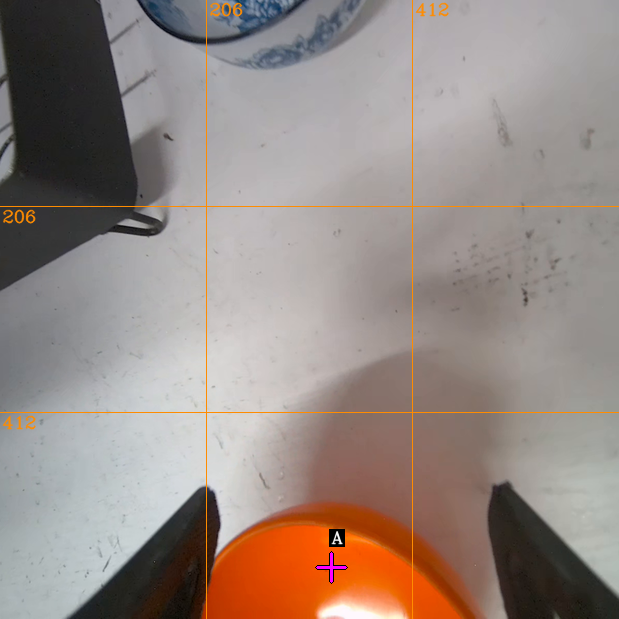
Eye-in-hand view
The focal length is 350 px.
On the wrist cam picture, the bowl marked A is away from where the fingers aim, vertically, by 7.4 cm down.
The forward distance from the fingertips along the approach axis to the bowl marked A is 2.4 cm.
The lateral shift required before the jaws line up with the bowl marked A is 0.8 cm left.
